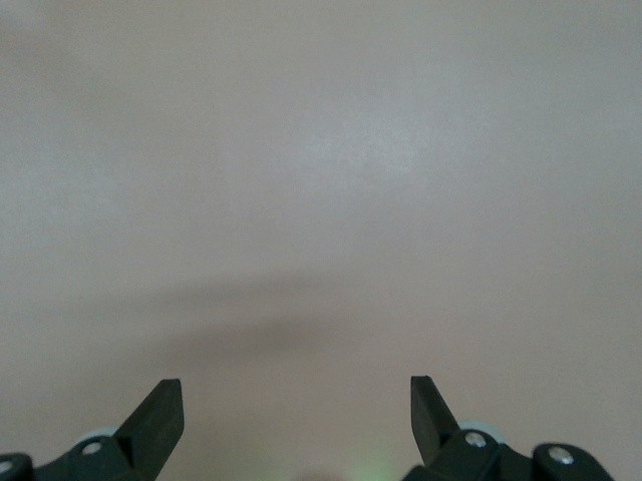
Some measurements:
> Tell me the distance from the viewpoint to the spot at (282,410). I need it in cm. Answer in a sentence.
The spot at (282,410) lies at roughly 66 cm from the camera.
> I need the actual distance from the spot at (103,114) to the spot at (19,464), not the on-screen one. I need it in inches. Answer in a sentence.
The spot at (19,464) lies at a distance from the spot at (103,114) of about 25 in.
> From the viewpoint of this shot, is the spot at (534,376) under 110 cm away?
yes
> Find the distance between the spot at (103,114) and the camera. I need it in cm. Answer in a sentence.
The range from the camera to the spot at (103,114) is 61 cm.
